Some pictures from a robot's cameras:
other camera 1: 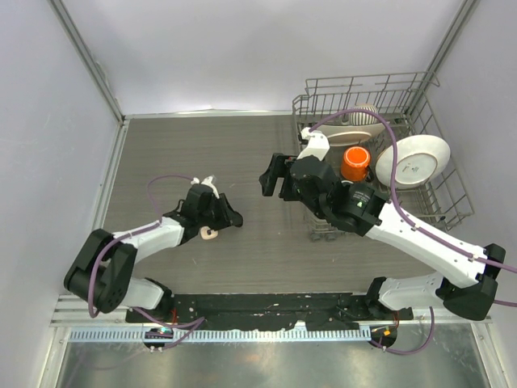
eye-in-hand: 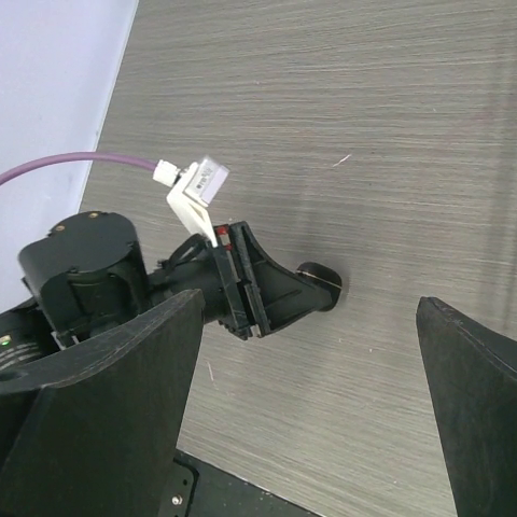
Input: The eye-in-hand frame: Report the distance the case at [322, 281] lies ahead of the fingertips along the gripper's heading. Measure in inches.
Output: 6.7 inches
